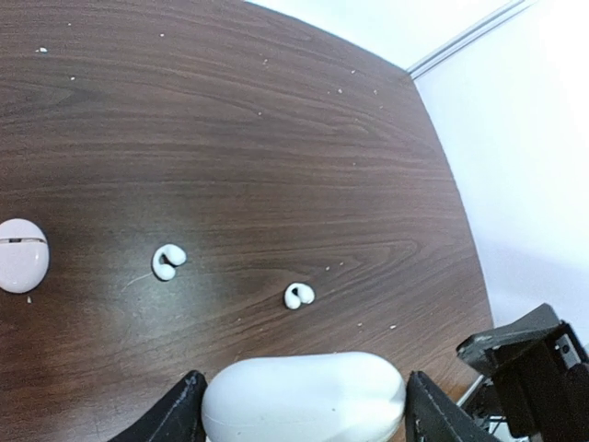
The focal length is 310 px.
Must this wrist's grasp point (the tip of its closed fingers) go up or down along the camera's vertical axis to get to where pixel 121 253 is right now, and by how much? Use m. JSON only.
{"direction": "up", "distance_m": 0.035}

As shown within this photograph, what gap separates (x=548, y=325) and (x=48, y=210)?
356 millimetres

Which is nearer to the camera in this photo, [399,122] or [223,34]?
[223,34]

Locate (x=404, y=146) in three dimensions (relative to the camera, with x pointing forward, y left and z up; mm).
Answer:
(527, -185, 152)

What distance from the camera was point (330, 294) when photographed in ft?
1.060

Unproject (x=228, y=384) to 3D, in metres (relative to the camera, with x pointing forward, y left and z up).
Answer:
(0.078, 0.021, -0.043)

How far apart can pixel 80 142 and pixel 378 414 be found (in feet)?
0.912

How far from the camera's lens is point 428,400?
0.247 feet

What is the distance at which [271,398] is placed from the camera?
75mm

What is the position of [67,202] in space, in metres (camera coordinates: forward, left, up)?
(0.192, 0.182, 0.022)

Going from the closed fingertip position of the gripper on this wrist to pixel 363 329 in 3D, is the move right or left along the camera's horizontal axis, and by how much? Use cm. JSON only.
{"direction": "right", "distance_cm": 6.8}

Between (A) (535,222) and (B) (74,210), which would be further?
(A) (535,222)

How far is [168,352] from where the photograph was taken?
0.690 feet

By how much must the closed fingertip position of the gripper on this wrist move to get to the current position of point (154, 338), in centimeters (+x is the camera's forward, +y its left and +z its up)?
(11.4, 11.4, -2.9)

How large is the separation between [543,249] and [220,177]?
65.1cm

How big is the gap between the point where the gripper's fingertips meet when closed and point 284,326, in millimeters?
190

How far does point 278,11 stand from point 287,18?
21mm

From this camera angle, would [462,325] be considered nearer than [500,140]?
Yes

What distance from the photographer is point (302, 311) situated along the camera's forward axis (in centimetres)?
29.5

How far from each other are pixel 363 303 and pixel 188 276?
20.4cm

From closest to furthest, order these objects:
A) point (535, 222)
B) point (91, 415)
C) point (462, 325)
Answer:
point (91, 415) < point (462, 325) < point (535, 222)

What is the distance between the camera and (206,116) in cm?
29.4

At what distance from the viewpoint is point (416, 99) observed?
65.0 cm

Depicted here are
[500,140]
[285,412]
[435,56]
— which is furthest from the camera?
[435,56]

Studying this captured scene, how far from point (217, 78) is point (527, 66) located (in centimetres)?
66.6

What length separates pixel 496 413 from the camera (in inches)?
16.33

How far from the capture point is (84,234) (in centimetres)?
19.5
